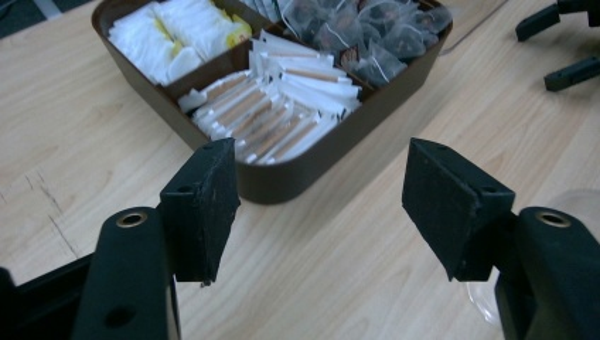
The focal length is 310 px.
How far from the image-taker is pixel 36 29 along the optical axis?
14.05 inches

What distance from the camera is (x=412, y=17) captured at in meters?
0.28

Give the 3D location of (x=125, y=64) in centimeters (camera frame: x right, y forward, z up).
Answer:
(-15.0, 26.2, 9.1)

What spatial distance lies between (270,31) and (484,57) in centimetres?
24.3

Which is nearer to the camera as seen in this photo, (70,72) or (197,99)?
(197,99)

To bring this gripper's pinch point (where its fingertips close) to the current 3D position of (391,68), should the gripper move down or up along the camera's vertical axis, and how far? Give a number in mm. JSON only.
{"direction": "up", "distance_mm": 84}

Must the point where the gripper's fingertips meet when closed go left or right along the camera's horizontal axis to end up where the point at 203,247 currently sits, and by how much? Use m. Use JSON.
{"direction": "left", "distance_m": 0.035}

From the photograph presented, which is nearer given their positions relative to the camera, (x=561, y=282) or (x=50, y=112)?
(x=561, y=282)

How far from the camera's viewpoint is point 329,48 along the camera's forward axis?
25.7 cm

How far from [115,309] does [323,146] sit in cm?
18.0

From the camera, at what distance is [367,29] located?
0.859 feet

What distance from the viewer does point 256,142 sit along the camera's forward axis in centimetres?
21.7

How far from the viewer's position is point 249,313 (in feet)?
0.68

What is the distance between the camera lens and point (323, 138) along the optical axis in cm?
21.0

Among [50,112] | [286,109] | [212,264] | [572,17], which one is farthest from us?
[572,17]

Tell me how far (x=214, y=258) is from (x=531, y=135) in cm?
32.2

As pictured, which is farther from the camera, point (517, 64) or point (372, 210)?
point (517, 64)

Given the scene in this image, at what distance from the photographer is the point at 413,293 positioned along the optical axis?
0.708ft

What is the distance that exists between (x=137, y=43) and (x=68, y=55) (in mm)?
115

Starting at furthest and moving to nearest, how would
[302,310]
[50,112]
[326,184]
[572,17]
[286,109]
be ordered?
1. [572,17]
2. [50,112]
3. [326,184]
4. [286,109]
5. [302,310]

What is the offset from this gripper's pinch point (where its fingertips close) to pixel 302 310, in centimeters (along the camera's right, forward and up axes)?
(-0.9, 9.8, -9.4)

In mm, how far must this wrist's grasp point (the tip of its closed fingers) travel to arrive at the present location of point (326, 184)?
148

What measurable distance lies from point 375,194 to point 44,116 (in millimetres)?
317

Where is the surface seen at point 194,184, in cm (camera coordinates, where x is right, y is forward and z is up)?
(-2.7, 7.8, -0.4)

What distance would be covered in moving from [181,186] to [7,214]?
260mm

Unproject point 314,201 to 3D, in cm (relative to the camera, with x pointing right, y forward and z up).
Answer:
(1.2, 25.0, -2.6)

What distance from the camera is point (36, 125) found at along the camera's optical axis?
0.29m
